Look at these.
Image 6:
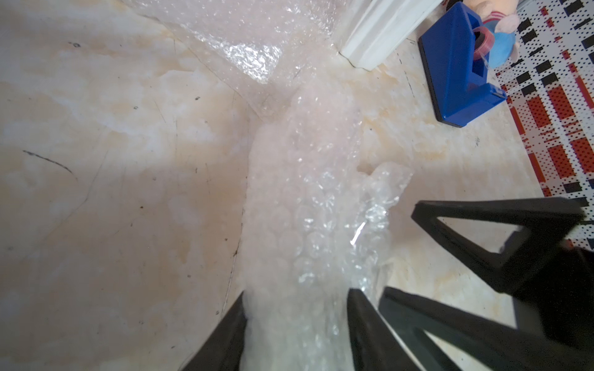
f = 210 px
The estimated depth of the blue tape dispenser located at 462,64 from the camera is 28.8 cm.
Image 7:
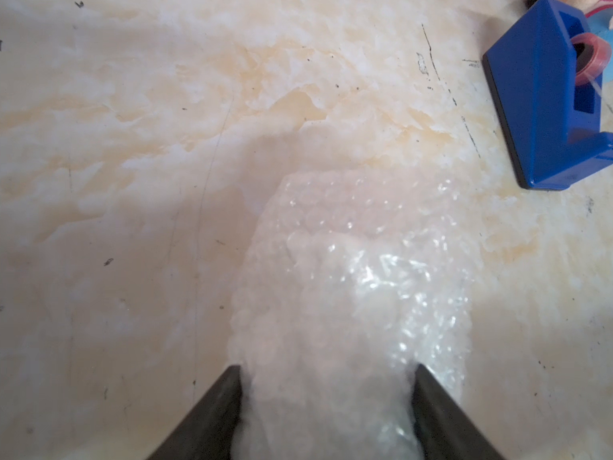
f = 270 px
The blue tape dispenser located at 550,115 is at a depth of 21.5 cm.
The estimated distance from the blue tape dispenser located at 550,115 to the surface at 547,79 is 3.1 cm.
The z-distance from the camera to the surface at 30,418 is 11.3 cm.
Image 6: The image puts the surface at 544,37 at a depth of 46.2 cm.
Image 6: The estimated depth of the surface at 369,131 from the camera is 24.1 cm.
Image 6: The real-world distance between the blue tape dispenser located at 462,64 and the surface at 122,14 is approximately 38.5 cm.
